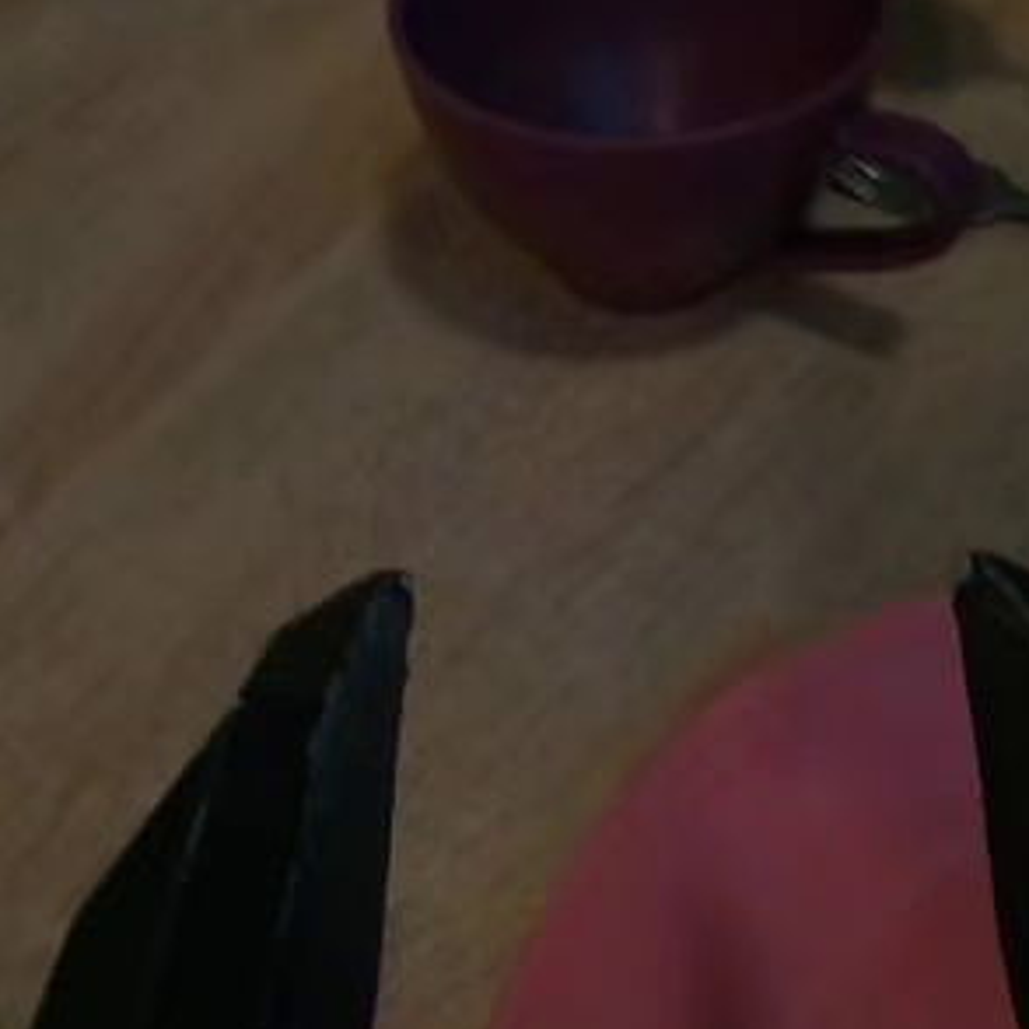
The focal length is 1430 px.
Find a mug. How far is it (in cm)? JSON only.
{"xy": [635, 40], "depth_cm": 31.5}
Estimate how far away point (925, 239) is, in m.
0.27
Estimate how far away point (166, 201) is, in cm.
34.3
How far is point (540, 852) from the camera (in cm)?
22.7
